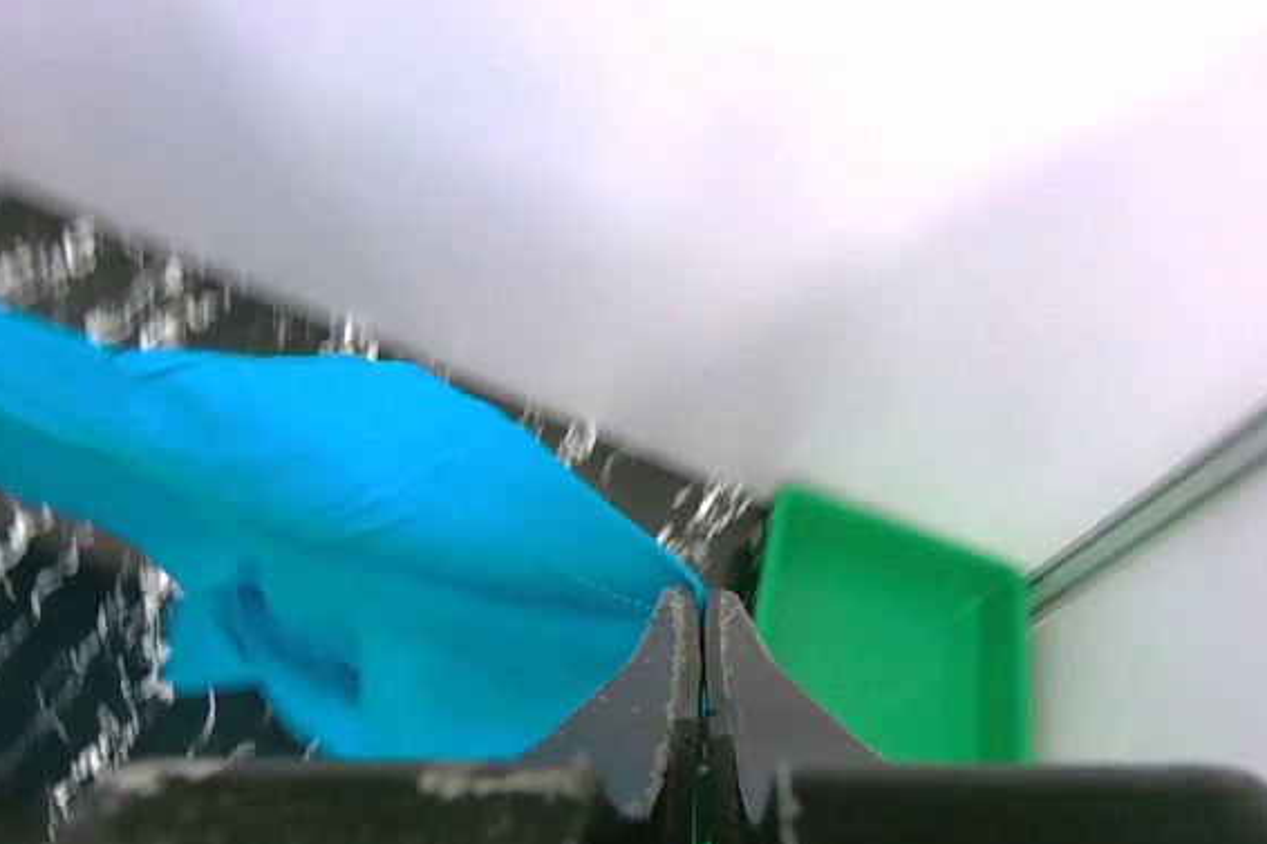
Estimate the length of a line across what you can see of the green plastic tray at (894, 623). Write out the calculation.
Physical span ≈ 24.7 cm
Edge pixels: (759, 591), (1029, 692)
Span in pixels = √((1029 - 759)² + (692 - 591)²) = 288 px
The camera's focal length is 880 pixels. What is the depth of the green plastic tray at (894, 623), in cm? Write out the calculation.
Depth = focal length × physical span / span in pixels = 880 × 24.7 / 288 = 75.5 cm
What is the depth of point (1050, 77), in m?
0.47
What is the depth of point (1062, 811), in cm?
3.3
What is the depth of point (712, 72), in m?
0.51
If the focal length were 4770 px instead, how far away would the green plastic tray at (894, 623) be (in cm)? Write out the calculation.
Depth = focal length × physical span / span in pixels = 4770 × 24.7 / 288 = 409.1 cm
